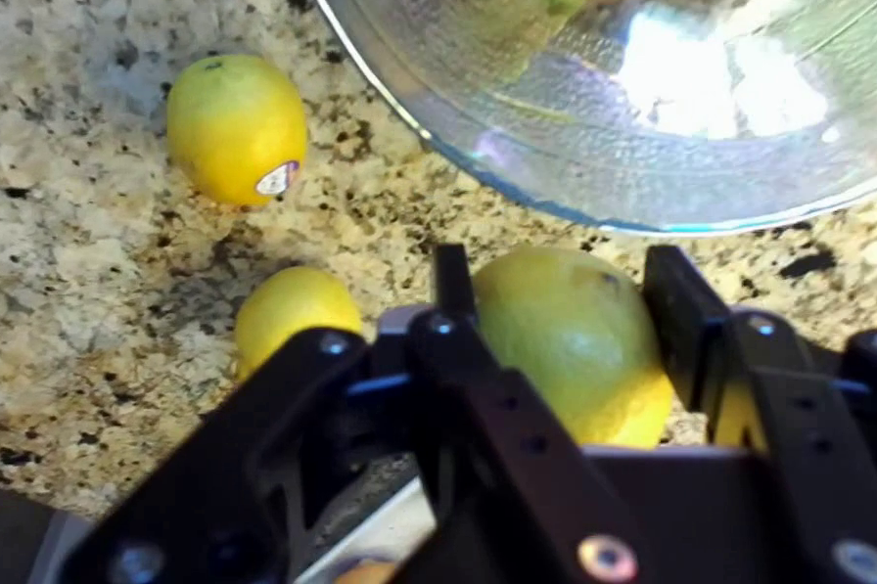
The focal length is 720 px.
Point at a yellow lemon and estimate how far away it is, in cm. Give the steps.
Position in the image: (236, 130)
Edges: (236, 55), (236, 203)
Size in the image = 203 - 55 = 148 px
Actual size ≈ 6.0 cm
Depth = focal length × actual size / size in the image = 720 × 6.0 / 148 = 29.2 cm
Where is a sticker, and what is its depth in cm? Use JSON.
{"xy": [275, 181], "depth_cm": 29.9}
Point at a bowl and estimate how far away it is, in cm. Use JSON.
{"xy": [711, 101], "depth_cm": 30.6}
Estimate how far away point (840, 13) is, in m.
0.299
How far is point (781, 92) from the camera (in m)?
0.303
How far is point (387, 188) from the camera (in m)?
0.361
